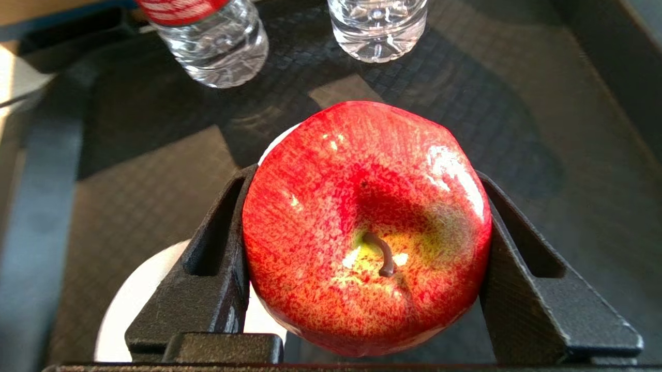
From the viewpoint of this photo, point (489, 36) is 24cm away.
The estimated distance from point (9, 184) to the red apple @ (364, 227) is 26cm.
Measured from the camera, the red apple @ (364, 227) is 9cm away.
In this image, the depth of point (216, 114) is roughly 25cm.
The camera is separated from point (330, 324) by 8cm.
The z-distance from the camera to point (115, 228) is 22cm.
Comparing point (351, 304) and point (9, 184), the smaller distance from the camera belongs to point (351, 304).
